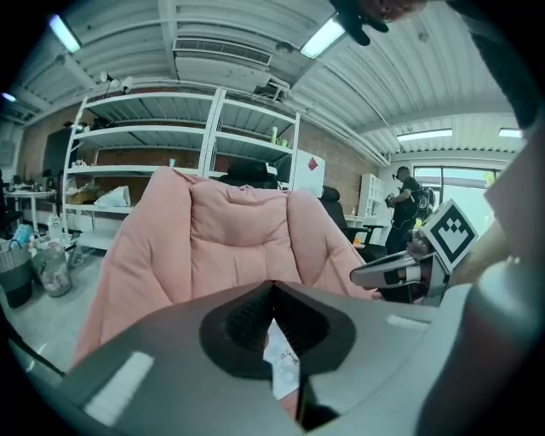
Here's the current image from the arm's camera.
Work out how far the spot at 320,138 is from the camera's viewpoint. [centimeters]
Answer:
244.3 centimeters.
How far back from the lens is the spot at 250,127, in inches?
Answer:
66.7 inches.
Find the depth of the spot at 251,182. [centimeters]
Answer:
109.5 centimeters.
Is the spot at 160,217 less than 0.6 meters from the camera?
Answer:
Yes.
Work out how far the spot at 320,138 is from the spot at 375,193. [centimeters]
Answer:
224.7 centimeters.
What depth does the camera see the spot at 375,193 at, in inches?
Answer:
120.9 inches.
